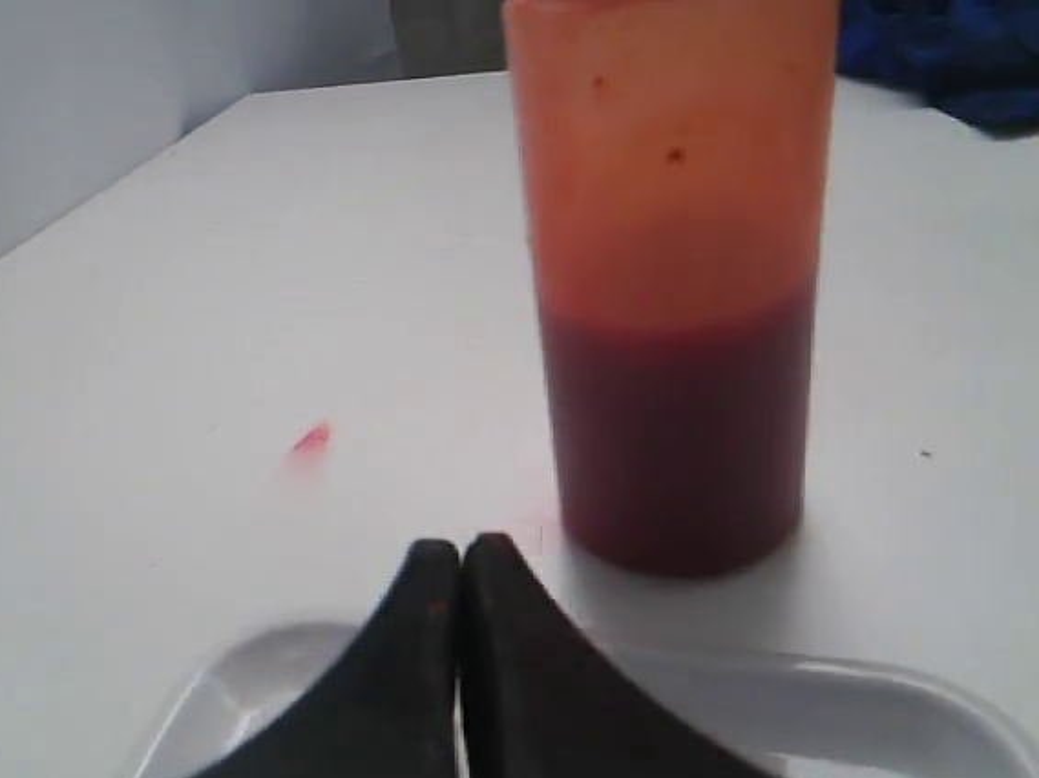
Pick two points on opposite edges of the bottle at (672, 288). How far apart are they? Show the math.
True size ≈ 6.4 cm
Endpoints: (535, 288), (815, 288)
Size in the image = 815 - 535 = 280 px
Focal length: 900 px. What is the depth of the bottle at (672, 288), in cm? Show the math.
Depth = focal length × true size / size in the image = 900 × 6.4 / 280 = 20.6 cm
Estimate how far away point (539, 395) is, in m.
0.326
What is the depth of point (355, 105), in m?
0.678
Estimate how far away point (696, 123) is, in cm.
17.4
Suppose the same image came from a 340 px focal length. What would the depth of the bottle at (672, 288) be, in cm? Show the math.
Depth = focal length × true size / size in the image = 340 × 6.4 / 280 = 7.8 cm
